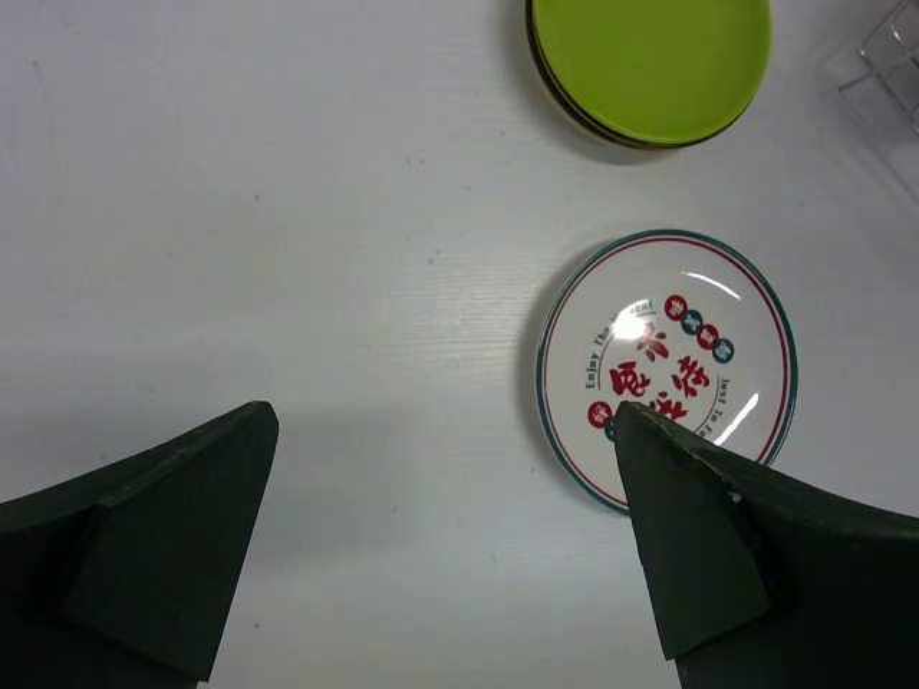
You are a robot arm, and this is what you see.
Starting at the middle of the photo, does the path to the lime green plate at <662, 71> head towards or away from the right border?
Towards
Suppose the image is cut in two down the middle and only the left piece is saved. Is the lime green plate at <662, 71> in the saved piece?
No
